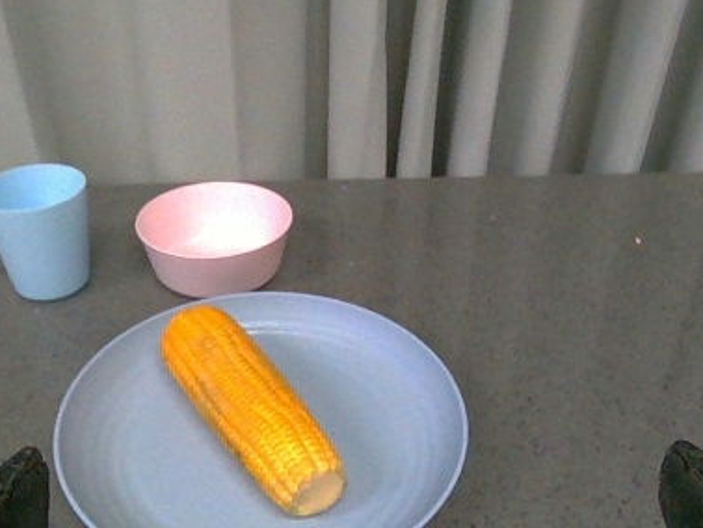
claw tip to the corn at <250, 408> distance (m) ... 0.286
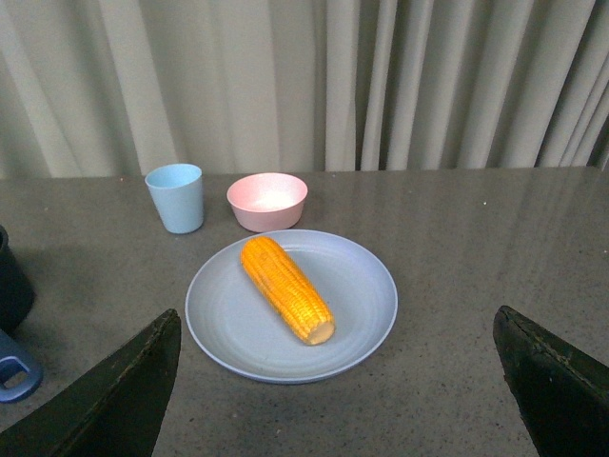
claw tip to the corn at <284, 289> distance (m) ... 0.285
